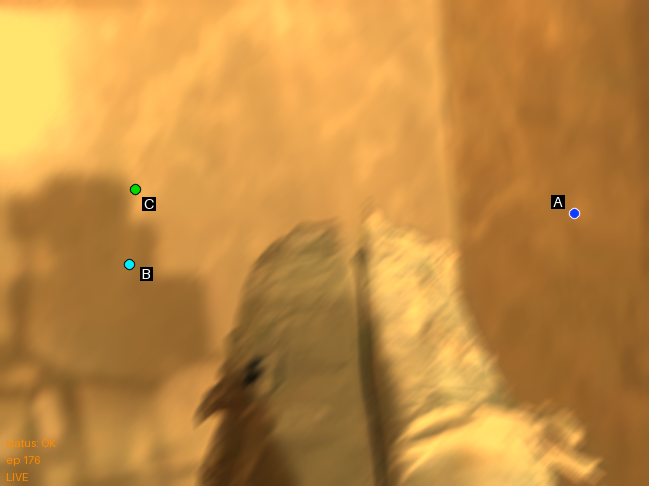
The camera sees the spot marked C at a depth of 66.3 centimetres.
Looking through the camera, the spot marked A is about 60.5 centimetres away.
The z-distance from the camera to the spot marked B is 66.9 centimetres.
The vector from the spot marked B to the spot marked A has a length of 30.6 centimetres.
